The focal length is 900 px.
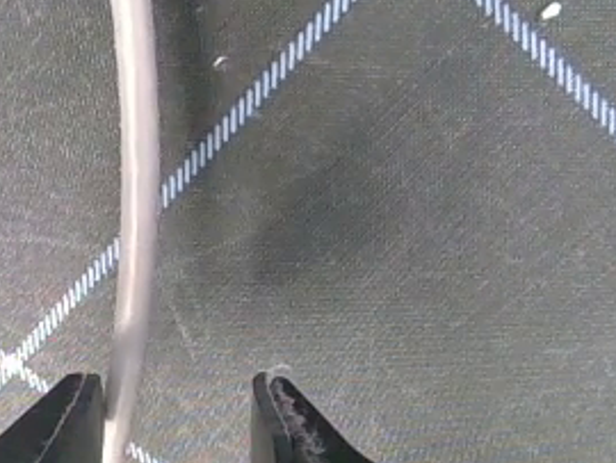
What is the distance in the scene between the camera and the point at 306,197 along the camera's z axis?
0.515 ft

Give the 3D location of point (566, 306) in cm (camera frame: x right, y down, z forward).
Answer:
(4.6, 1.4, 16.7)

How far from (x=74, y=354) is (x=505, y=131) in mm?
90

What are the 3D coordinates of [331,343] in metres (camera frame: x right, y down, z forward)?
(0.004, 0.021, 0.170)

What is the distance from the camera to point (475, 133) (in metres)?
0.152

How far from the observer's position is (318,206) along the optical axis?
0.158m

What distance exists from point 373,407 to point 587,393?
40 mm

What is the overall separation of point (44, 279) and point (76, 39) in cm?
4.6

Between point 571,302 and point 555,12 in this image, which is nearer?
point 555,12

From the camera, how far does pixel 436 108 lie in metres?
0.150

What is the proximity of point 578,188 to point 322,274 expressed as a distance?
1.78 inches

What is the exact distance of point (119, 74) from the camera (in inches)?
5.45

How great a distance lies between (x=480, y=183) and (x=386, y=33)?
0.031m

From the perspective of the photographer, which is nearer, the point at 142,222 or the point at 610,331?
the point at 142,222

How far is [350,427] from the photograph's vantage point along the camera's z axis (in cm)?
17.9

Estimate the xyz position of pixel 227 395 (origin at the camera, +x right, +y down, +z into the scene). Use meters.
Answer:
(-0.016, 0.033, 0.176)

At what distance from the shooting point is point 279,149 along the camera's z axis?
15.3 centimetres

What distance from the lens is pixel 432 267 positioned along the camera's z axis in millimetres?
163

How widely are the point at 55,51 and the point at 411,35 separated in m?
0.057

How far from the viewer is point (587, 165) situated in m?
0.155

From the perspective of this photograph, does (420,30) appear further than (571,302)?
No
